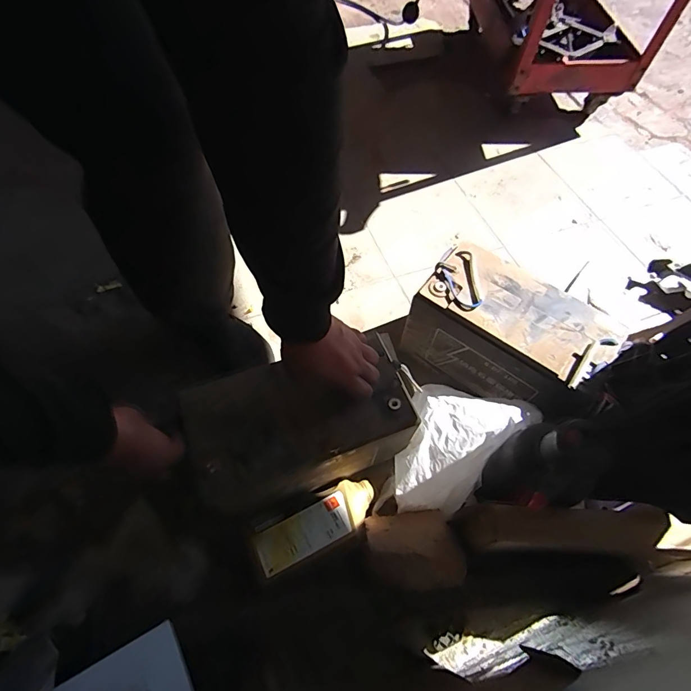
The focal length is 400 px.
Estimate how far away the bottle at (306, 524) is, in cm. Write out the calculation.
Edge pixels: (257, 564), (374, 492)
Real size ≈ 22.5 cm
Apparent size = √((374 - 257)² + (564 - 492)²) = 137 px
Depth = focal length × real size / apparent size = 400 × 22.5 / 137 = 65.7 cm
